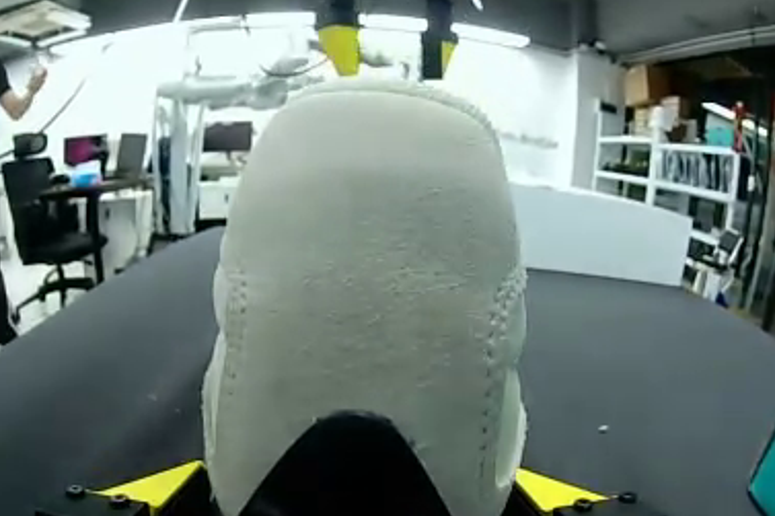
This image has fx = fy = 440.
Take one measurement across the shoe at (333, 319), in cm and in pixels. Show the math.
True size ≈ 6.0 cm
Edge pixels: (215, 307), (525, 340)
Size in the image = √((525 - 215)² + (340 - 307)²) = 312 px
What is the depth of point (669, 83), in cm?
320.7
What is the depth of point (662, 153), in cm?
307.8
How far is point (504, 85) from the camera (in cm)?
416.3
